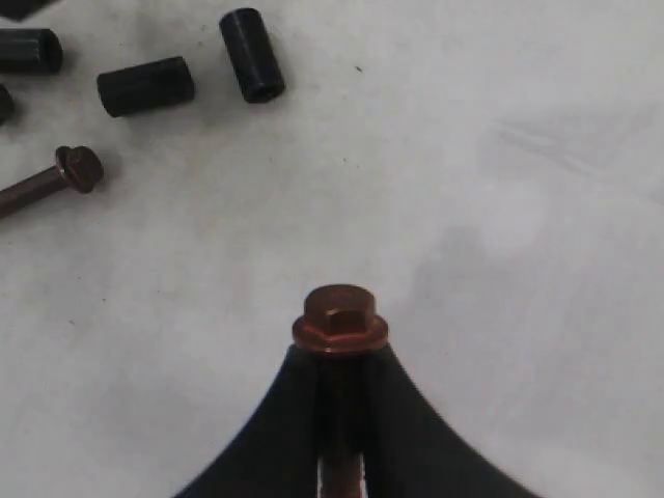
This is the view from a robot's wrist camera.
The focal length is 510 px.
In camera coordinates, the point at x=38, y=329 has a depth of 203 mm.
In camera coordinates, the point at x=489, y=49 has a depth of 212 mm.
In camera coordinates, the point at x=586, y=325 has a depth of 207 mm.
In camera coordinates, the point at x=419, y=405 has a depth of 88 mm.
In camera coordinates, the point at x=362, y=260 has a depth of 207 mm.
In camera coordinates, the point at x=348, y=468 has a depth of 104 mm.
